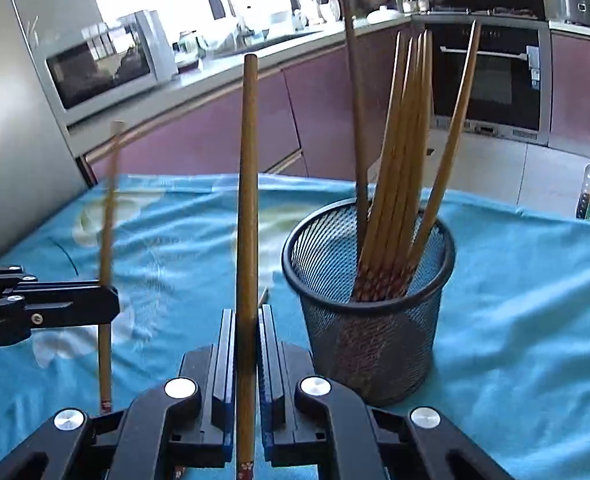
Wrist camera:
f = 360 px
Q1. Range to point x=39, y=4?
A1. roughly 80.5 centimetres

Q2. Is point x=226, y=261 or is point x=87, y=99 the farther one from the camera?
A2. point x=87, y=99

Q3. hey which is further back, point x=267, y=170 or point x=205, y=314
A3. point x=267, y=170

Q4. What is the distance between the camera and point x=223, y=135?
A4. roughly 98.2 centimetres

